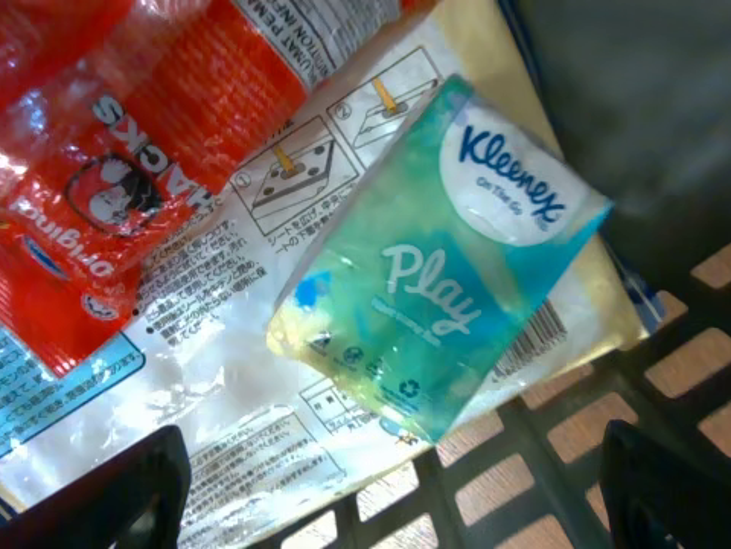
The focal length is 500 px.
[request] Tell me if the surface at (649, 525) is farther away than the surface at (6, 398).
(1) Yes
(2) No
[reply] 2
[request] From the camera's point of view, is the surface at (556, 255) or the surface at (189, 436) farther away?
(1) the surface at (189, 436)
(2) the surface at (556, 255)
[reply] 1
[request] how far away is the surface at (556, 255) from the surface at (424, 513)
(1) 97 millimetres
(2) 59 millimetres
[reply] 1
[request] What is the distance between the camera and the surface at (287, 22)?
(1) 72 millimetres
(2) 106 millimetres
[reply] 2
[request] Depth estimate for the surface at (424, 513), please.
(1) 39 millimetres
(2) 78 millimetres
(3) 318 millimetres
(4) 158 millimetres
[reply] 4
